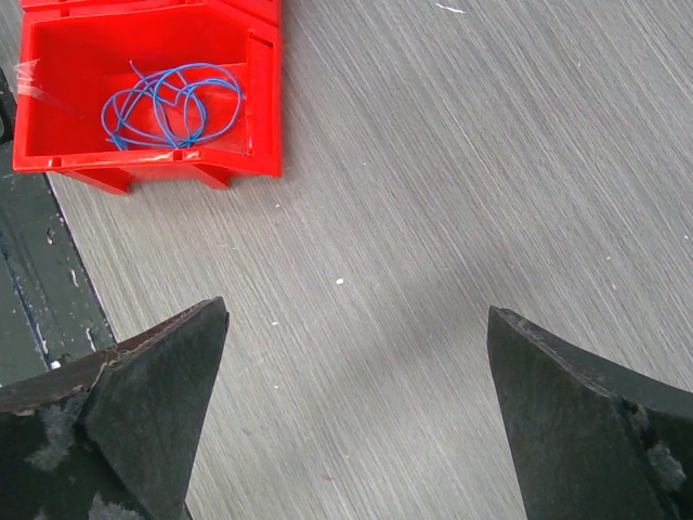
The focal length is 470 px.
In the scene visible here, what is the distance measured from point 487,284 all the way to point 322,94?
205 millimetres

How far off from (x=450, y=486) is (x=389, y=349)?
0.111 m

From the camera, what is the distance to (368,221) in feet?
1.226

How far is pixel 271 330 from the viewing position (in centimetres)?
37.7

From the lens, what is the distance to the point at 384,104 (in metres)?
0.381

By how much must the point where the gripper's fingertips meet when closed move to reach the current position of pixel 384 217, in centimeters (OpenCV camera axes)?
(2.8, -5.1, 22.3)

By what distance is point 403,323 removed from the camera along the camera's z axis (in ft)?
1.187

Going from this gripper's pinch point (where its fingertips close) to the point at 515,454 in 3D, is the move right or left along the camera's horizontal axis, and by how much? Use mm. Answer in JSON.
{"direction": "right", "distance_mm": 42}

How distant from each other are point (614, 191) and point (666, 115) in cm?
7.1

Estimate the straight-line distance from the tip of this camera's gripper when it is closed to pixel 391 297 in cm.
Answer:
21.9

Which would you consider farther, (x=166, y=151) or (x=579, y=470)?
(x=166, y=151)

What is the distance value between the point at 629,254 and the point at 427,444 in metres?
0.209

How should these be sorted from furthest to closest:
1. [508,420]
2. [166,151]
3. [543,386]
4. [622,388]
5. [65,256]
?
[65,256] → [166,151] → [508,420] → [543,386] → [622,388]

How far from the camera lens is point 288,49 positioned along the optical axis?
0.399 meters

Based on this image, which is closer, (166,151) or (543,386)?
(543,386)

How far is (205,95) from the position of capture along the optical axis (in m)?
0.401

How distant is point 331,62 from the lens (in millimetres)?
392

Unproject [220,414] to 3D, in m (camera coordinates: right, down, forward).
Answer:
(-0.101, 0.123, 0.377)

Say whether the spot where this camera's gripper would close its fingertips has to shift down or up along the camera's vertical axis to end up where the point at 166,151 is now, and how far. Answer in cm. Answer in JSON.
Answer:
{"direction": "up", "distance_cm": 9.0}

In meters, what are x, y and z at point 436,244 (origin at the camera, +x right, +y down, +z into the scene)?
(0.071, -0.012, 0.364)

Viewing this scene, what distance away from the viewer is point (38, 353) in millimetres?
402

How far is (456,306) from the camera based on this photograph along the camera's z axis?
35.7 cm

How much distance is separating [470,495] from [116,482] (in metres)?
0.318

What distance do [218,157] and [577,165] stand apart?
267 mm

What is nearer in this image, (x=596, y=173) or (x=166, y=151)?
(x=166, y=151)

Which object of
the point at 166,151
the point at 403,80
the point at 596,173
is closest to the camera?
the point at 166,151

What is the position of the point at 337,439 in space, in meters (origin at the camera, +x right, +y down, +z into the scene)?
(-0.007, 0.138, 0.361)
